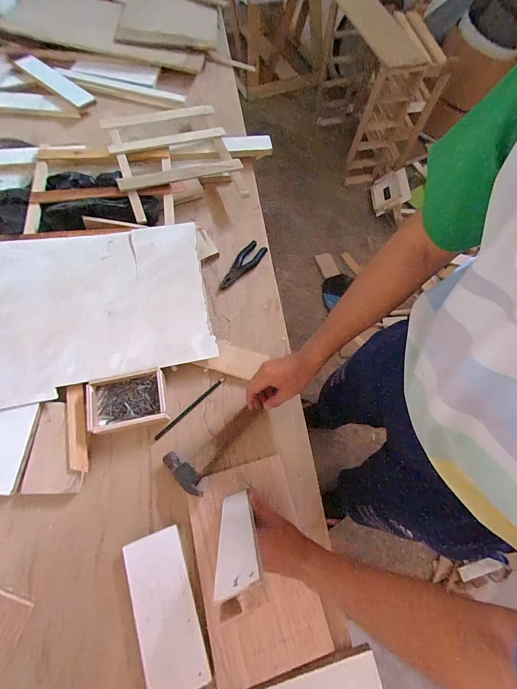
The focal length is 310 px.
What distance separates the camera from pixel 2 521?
0.524 meters

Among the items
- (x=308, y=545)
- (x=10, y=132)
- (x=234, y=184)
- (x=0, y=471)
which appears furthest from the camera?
(x=10, y=132)

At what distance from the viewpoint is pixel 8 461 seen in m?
0.523

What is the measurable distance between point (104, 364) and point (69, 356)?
0.068m

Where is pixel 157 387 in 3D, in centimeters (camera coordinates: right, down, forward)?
(-19.0, 7.9, 58.3)

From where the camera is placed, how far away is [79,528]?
544 millimetres

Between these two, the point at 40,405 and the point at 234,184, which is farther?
the point at 234,184

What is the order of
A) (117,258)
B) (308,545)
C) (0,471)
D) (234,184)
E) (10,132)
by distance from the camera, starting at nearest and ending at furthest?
(308,545) → (0,471) → (117,258) → (234,184) → (10,132)

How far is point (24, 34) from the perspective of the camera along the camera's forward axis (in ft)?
2.939

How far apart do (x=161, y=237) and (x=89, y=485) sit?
1.619ft

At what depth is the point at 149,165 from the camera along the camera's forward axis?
77.9 cm

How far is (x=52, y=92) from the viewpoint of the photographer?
0.883 metres

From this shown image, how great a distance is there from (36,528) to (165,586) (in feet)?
0.792

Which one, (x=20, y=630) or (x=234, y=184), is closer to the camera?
(x=20, y=630)

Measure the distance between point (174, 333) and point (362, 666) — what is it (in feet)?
1.974

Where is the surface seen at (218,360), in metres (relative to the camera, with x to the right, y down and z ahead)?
(-0.080, 0.031, 0.618)

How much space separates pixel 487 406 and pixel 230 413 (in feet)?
1.375

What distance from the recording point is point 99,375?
1.881 feet

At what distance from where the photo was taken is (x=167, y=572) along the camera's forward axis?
0.500 metres

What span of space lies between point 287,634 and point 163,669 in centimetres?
18.2

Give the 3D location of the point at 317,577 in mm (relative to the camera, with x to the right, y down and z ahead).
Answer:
(80, 315, 427)

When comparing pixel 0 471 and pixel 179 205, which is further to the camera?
pixel 179 205

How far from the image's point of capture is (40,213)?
2.186 ft
